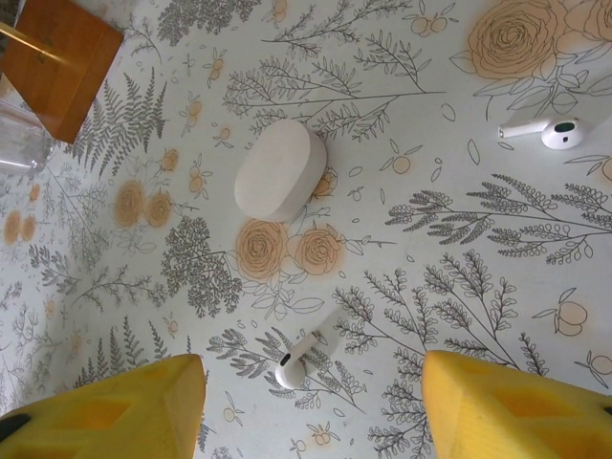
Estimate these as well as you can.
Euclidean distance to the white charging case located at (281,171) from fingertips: 128 mm
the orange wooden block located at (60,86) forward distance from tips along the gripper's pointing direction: 330 mm
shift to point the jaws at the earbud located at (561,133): right by 100 mm / up by 44 mm
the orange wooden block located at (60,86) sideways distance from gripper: left by 249 mm
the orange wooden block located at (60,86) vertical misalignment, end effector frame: up by 45 mm
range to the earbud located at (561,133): 146 mm
